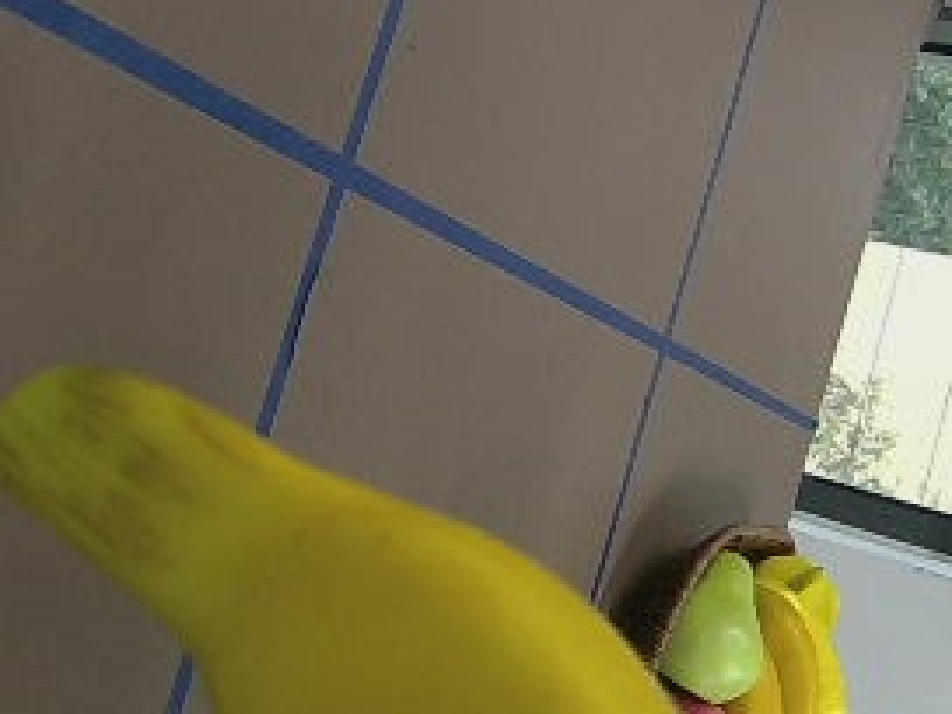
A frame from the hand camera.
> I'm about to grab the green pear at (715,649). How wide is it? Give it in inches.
2.1 in wide.
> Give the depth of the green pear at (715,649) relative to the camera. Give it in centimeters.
Somewhere near 94.7 cm.
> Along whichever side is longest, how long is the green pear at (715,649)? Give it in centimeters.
I'd put the green pear at (715,649) at 7.8 cm.
